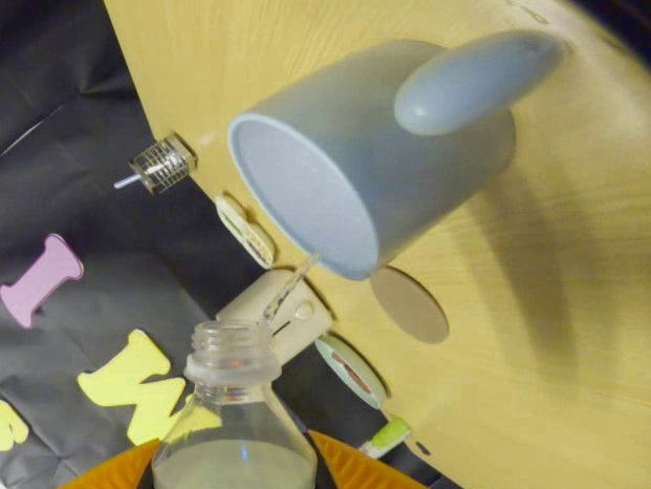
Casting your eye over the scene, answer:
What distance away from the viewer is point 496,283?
0.683 ft

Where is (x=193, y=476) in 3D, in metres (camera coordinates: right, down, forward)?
(-0.037, 0.082, 0.075)

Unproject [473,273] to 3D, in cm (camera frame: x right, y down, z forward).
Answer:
(10.8, 1.9, 22.7)

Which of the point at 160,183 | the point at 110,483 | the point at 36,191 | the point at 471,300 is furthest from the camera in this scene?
the point at 36,191

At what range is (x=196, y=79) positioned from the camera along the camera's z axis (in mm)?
345

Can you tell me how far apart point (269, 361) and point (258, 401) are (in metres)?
0.016

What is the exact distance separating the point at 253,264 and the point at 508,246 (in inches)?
27.87

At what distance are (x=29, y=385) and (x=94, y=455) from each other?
33.6 cm

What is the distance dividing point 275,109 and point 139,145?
2.838 ft

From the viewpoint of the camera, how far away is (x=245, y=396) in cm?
9.6

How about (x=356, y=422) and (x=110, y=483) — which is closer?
(x=110, y=483)

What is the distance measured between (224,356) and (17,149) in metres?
1.088

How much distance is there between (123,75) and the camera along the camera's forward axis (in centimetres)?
76.0

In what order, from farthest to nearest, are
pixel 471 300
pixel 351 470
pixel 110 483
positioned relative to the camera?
1. pixel 471 300
2. pixel 351 470
3. pixel 110 483

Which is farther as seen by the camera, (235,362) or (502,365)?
(502,365)

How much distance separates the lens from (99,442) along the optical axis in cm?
66.2

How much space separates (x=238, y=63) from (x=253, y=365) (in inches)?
10.81

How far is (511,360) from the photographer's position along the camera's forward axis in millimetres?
239

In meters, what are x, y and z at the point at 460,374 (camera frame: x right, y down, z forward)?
(0.166, 0.157, 0.341)

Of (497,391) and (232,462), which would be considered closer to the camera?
(232,462)

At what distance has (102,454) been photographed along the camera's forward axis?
0.657 meters

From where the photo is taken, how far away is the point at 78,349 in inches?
26.92

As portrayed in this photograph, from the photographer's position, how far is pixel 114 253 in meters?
0.736
